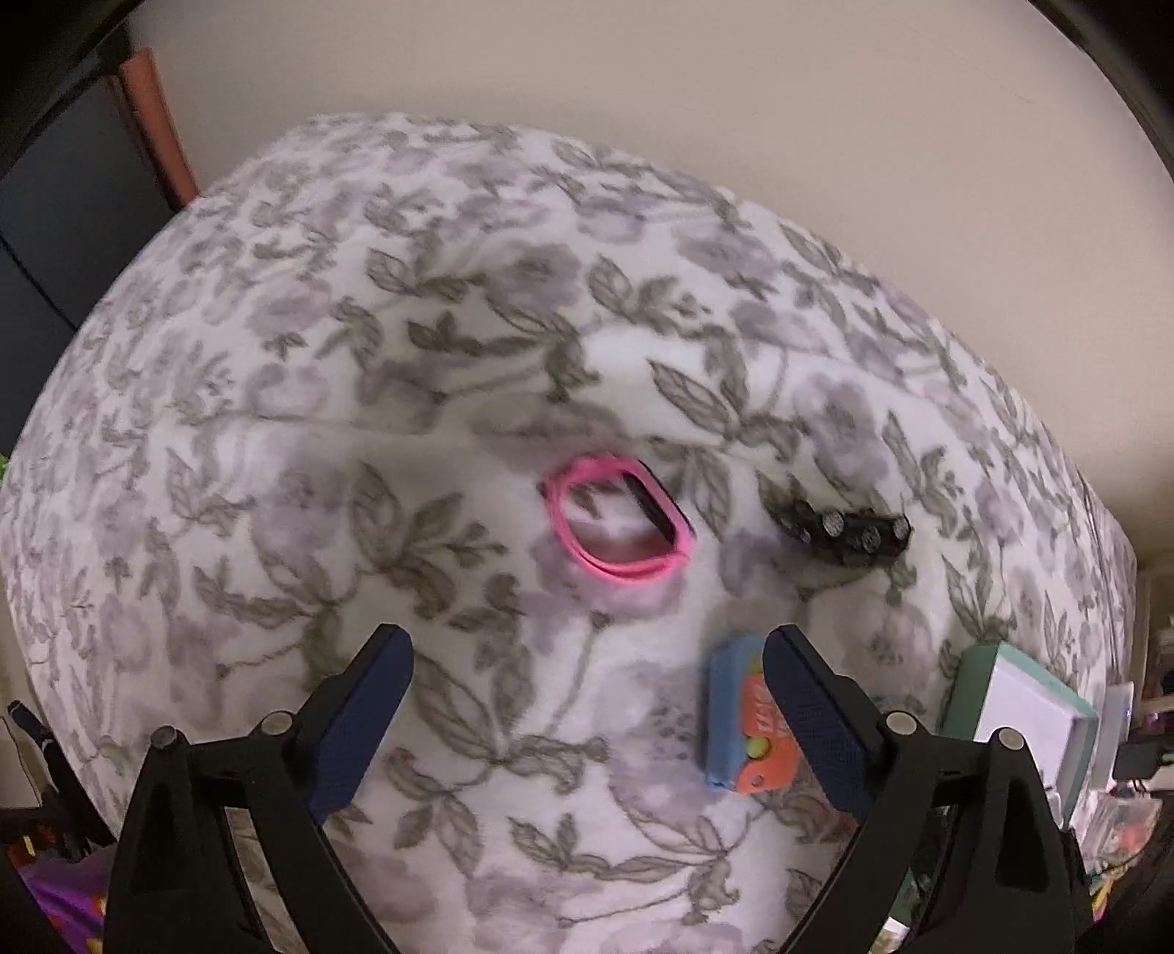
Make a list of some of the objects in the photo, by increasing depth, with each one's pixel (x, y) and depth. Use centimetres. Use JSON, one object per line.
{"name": "blue and orange box", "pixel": [751, 748], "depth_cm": 15.8}
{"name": "black hair clip", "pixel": [864, 537], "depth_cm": 18.1}
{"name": "pink wristband", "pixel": [657, 503], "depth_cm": 19.3}

